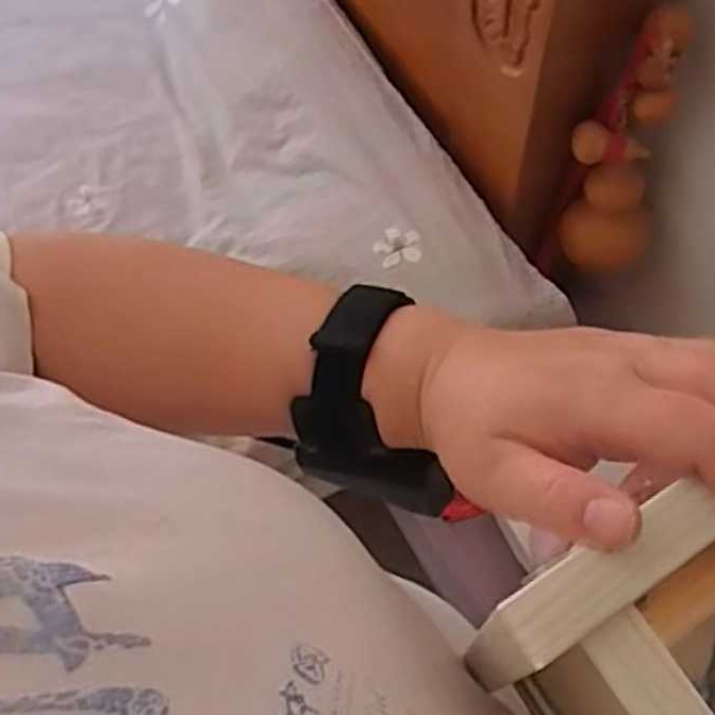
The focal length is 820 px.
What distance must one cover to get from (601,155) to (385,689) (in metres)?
0.64

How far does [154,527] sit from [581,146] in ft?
2.10

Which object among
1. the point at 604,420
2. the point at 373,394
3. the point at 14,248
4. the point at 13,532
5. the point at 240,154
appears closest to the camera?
the point at 13,532

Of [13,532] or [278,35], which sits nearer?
[13,532]

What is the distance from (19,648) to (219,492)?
3.22 inches

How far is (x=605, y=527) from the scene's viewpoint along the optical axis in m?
0.23

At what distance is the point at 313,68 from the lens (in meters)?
0.93

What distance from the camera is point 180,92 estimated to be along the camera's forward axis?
101.9 centimetres

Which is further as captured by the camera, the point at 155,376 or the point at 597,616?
the point at 155,376

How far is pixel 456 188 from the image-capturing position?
2.785ft

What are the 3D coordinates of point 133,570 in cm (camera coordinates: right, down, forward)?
(-5.9, 5.6, 22.8)

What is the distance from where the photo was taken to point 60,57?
1112mm

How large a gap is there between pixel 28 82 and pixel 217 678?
3.448 feet

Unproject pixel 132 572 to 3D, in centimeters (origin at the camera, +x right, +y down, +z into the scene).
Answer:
(-5.9, 5.6, 22.8)

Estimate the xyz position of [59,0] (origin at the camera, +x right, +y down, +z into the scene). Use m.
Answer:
(-0.409, -0.492, 1.139)

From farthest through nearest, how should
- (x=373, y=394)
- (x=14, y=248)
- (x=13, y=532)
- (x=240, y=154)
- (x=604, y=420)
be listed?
(x=240, y=154) → (x=14, y=248) → (x=373, y=394) → (x=604, y=420) → (x=13, y=532)

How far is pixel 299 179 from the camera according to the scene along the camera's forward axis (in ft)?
3.02

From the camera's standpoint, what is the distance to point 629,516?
225 millimetres

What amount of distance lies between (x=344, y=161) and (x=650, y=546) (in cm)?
71.8

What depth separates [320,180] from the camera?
0.90 m

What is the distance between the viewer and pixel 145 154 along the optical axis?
100.7cm

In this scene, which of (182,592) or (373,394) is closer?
(182,592)

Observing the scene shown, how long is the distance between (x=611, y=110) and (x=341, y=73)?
0.33m
